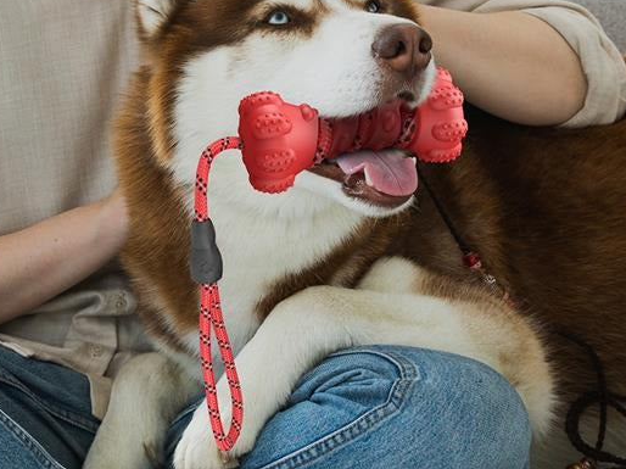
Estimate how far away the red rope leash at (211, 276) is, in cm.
131.7
